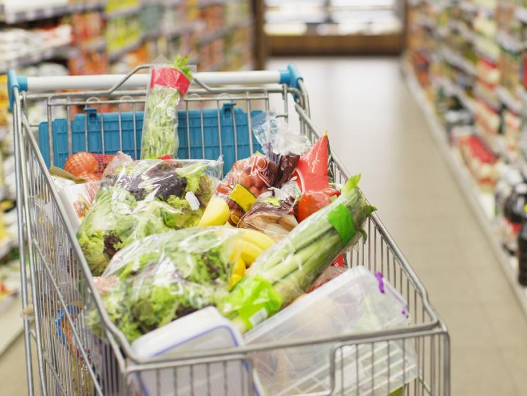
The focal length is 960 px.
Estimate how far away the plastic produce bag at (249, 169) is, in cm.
200.4
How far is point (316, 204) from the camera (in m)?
1.854
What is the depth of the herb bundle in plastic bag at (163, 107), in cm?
222.9
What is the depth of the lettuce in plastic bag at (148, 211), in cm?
186.0
